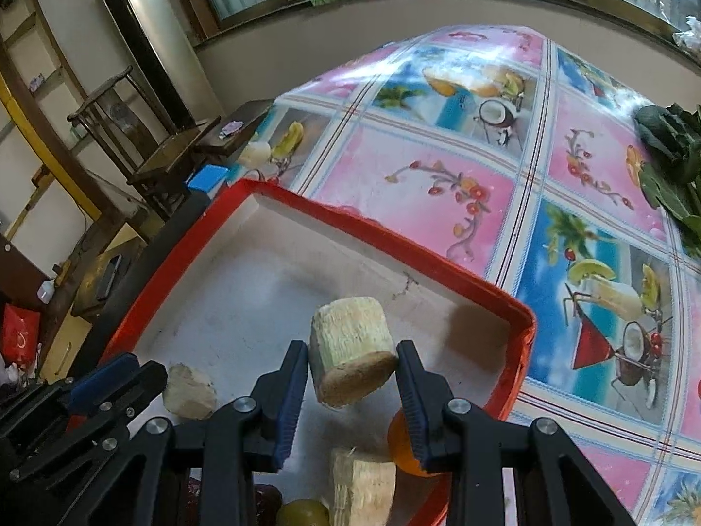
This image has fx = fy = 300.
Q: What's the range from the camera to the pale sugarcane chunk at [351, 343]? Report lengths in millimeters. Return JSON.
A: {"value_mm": 103}
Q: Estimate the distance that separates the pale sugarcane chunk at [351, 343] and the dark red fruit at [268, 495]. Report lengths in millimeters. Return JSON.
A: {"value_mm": 81}
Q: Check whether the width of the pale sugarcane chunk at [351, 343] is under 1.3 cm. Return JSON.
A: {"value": false}
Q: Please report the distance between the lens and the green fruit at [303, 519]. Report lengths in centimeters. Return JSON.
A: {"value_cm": 9.1}
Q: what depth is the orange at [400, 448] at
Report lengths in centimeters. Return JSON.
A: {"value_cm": 9.5}
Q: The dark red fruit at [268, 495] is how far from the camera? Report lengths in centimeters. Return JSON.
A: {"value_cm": 10.2}
